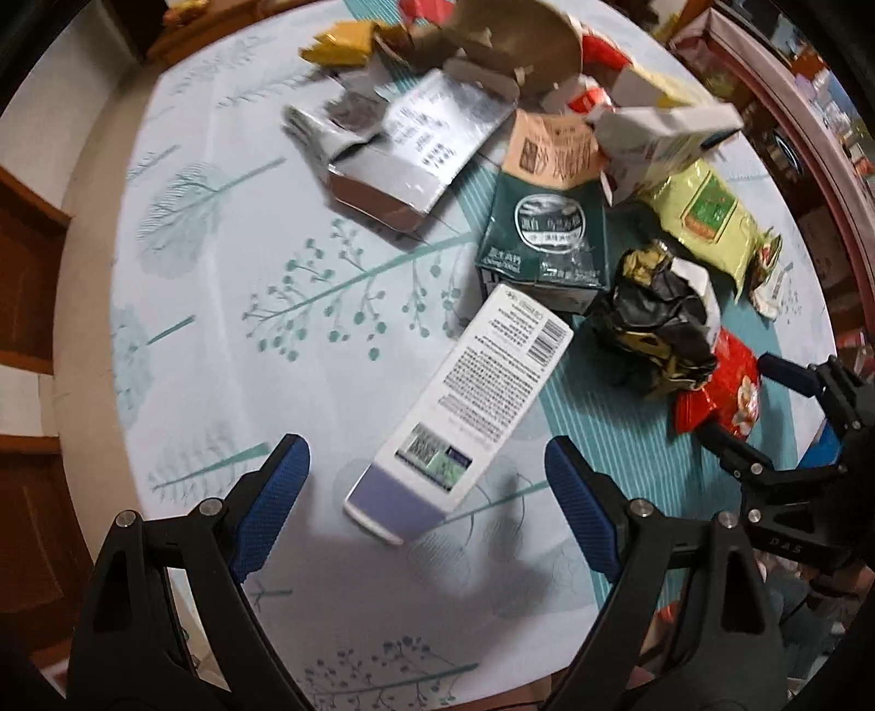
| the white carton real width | 0.03 metres. |
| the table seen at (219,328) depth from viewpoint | 0.15 metres. |
